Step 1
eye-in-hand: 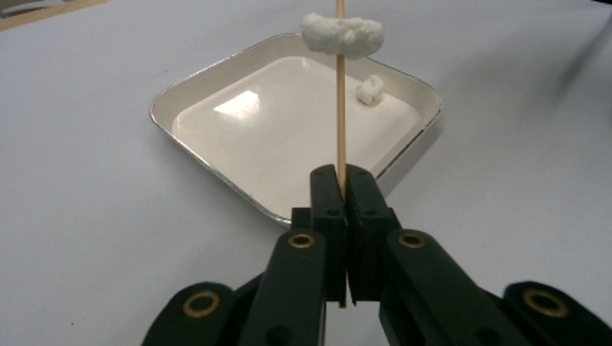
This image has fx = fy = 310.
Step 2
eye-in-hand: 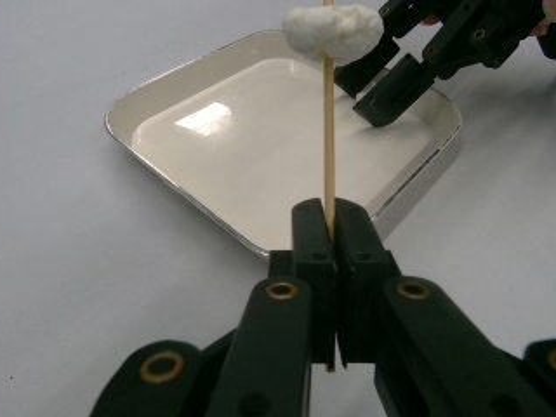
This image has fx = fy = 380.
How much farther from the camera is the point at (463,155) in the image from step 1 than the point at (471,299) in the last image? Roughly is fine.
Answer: 49 mm
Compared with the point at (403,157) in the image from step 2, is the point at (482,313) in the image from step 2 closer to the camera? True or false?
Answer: True
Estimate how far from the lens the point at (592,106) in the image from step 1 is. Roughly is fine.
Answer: 233 mm
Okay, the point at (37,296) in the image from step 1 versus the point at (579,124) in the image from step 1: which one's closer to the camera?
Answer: The point at (37,296) in the image from step 1
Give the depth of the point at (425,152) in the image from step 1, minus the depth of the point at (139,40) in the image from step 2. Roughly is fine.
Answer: -87 mm
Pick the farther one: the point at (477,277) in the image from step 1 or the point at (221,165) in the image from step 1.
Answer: The point at (221,165) in the image from step 1
